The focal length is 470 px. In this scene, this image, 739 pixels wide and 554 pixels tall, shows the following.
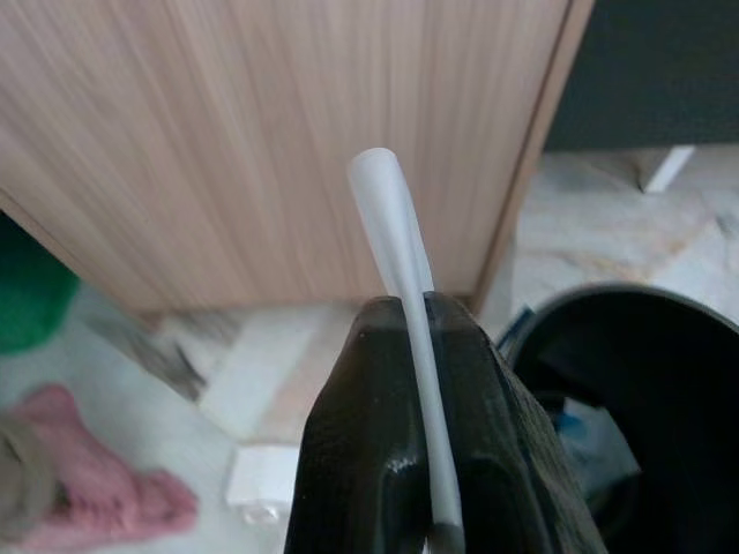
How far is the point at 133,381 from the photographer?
2.526 feet

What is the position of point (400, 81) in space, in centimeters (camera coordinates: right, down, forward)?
(2.6, -16.4, 39.3)

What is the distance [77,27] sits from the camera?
1.124ft

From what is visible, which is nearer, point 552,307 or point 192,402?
point 552,307

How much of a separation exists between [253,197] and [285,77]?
0.519ft

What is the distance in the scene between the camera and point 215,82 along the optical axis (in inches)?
15.24

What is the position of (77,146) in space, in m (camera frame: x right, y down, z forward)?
(-0.275, -0.122, 0.438)

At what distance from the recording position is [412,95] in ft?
1.327

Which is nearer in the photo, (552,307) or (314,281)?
(552,307)

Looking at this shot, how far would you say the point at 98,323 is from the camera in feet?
2.736

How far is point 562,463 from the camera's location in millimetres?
60

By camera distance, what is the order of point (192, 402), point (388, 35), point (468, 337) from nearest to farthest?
point (468, 337) < point (388, 35) < point (192, 402)

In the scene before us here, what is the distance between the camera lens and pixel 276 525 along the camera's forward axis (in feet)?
2.114

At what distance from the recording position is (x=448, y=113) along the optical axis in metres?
0.423

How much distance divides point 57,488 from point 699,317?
78.3 centimetres

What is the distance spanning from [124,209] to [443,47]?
0.380 metres

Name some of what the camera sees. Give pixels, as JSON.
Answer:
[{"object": "thin white strip", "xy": [395, 247]}]

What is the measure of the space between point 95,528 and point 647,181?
107.1 cm
